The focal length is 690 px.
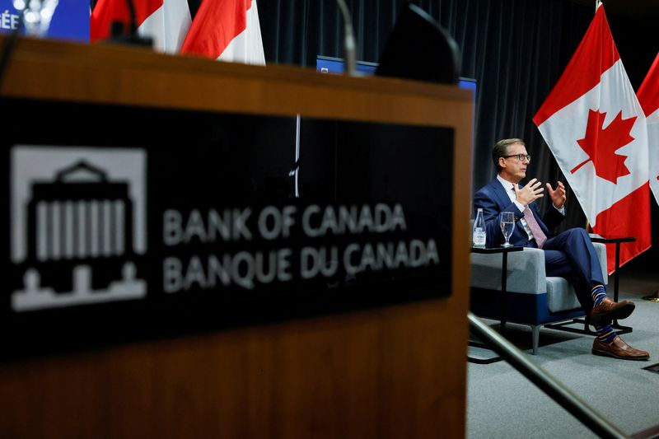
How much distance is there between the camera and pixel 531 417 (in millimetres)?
2604

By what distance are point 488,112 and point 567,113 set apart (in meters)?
1.41

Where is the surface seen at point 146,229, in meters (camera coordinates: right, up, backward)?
(-0.20, -0.01, -0.74)

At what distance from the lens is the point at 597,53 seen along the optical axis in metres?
4.89

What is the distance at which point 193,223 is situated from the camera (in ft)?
2.52

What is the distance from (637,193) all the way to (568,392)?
13.0 ft

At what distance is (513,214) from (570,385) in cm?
102

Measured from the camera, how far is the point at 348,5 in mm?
5148

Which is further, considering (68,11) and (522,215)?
(522,215)

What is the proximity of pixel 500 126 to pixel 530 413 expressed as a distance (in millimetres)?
4057

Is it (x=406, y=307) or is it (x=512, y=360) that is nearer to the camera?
(x=406, y=307)

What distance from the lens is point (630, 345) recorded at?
386 centimetres

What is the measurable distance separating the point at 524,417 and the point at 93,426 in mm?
2171

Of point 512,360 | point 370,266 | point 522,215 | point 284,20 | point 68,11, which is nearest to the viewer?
point 370,266

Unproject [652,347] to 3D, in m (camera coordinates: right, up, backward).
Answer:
(1.79, -0.71, -3.84)

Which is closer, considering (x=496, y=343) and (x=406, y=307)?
(x=406, y=307)

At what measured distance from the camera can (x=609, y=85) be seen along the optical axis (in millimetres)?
4863

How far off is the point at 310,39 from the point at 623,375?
308 centimetres

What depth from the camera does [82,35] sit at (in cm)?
306

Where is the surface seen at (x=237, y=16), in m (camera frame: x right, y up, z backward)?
(-0.49, 1.09, -3.71)

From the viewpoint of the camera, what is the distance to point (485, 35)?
19.9ft

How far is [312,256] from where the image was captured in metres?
0.87

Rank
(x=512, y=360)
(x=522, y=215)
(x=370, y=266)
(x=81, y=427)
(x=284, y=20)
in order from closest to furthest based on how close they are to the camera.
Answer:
(x=81, y=427)
(x=370, y=266)
(x=512, y=360)
(x=522, y=215)
(x=284, y=20)
